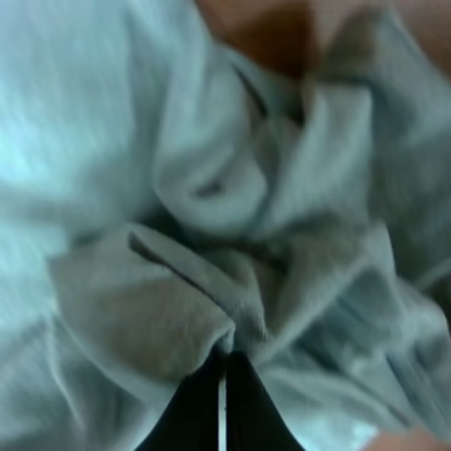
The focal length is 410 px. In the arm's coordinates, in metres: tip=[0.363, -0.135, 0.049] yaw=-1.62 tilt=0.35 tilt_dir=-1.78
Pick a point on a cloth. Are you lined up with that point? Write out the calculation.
Cloth: at (177, 204)
Where the gripper would land: (172, 254)
Error right in the picture: about 0.000 m
Error up in the picture: about 0.024 m
Picture right, in the arm's axes = (cos(yaw), sin(yaw)) = (cos(-1.62), sin(-1.62)) = (-0.049, -0.999)
Picture up, in the arm's axes = (-sin(yaw), cos(yaw)) = (0.999, -0.049)
Move = error right * picture right + error up * picture up = 0.000 * (-0.049, -0.999) + 0.024 * (0.999, -0.049) = (0.024, -0.001) m
Target = tip + move = (0.363, -0.135) + (0.024, -0.001) = (0.387, -0.136) m
Length of the move = sqrt(0.024^2 + (-0.001)^2) = 0.024 m
Lined up (within 0.02 m)? 0.024 >= 0.02, so no
